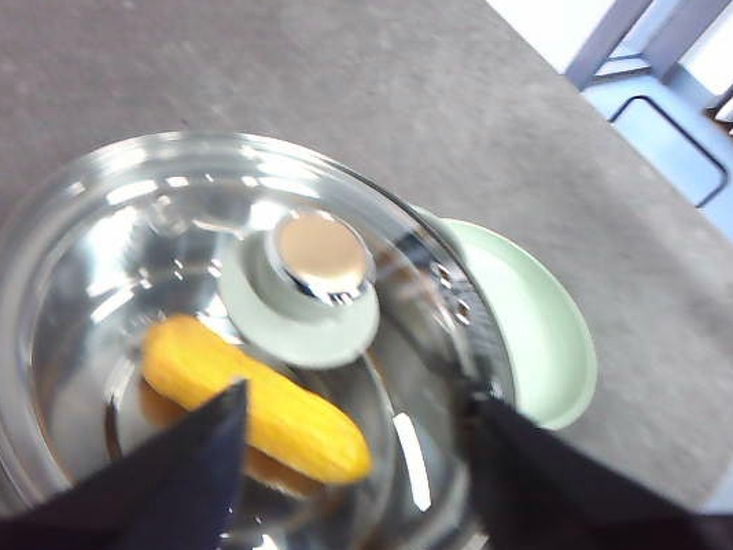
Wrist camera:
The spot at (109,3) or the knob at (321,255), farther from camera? The spot at (109,3) is farther.
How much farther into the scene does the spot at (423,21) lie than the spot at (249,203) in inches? Estimated 19.8 inches.
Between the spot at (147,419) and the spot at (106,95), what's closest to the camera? The spot at (147,419) is closest.
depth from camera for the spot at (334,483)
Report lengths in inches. It's 12.8 inches away.
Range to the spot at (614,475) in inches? 3.6 inches, roughly.
